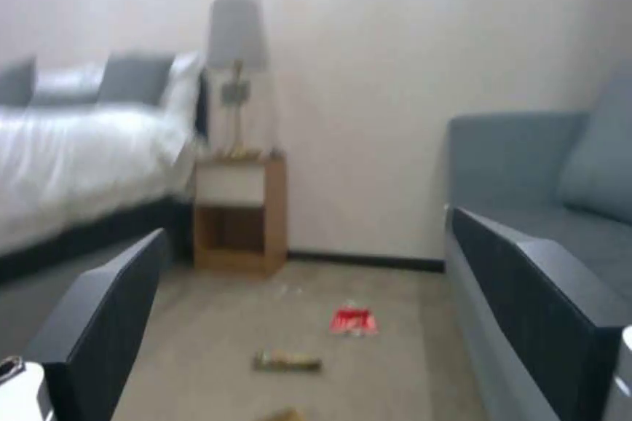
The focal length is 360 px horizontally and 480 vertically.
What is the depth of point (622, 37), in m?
1.50
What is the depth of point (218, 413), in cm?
84.9
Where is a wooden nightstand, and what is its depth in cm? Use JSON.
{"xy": [239, 231], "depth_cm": 205.1}
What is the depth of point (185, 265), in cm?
192.0
